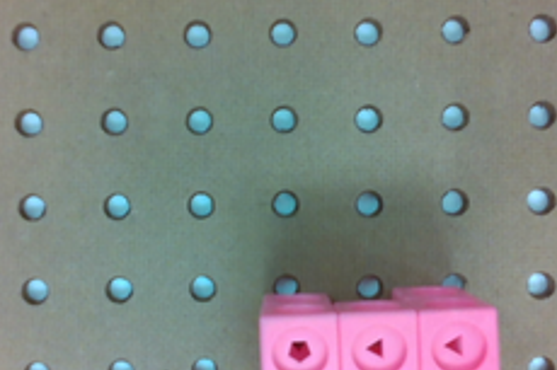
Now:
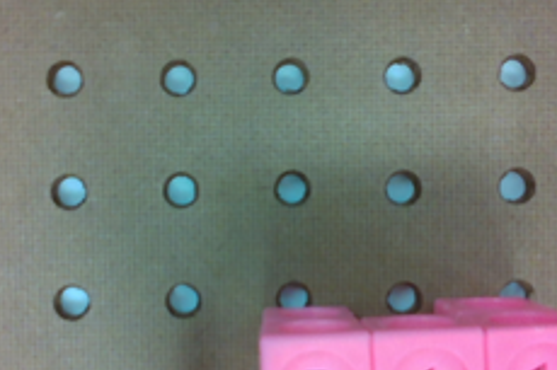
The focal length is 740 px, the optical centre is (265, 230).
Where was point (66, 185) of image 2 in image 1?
[114, 201]
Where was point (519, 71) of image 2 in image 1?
[457, 115]
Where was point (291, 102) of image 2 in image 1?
[285, 139]
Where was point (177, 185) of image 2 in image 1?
[198, 201]
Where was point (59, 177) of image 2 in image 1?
[109, 195]
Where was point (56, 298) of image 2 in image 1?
[107, 286]
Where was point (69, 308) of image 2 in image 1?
[116, 294]
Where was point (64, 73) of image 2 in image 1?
[112, 117]
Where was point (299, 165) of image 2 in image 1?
[290, 186]
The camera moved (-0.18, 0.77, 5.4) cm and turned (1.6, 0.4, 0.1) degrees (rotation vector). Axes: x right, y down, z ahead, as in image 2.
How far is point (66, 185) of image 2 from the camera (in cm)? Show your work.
Match in image 1: (114, 201)
Lens distortion: small
Corrected for the turn = (114, 201) rotated by (-1.6, -0.4, -0.1) degrees = (109, 222)
Parallax in x = 109 - 66 = 43 px
Pixels from centre = 109 - 265 = -156 px
Depth = (focal length · move right - pixels from centre · move ahead) / parallax = (740 · (-0.18) - (-156) · 5.4) / 43 = (-133.2 - (-842.4)) / 43 = 709.2 / 43 = 16.5 cm
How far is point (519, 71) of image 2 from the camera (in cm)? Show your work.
Match in image 1: (457, 115)
Lens distortion: small
Corrected for the turn = (457, 115) rotated by (-1.6, -0.4, -0.1) degrees = (451, 136)
Parallax in x = 451 - 519 = -68 px
Pixels from centre = 451 - 265 = 186 px
Depth = (focal length · move right - pixels from centre · move ahead) / parallax = (740 · (-0.18) - 186 · 5.4) / (-68) = (-133.2 - 1004.4) / (-68) = -1137.6 / (-68) = 16.7 cm
